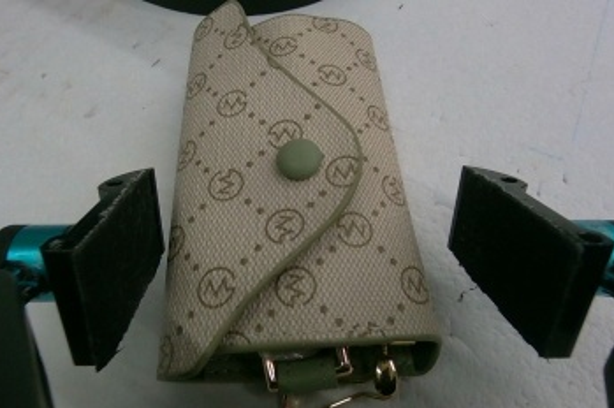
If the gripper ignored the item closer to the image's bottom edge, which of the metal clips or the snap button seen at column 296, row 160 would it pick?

The snap button

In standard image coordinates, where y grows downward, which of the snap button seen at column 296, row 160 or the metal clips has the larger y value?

The metal clips

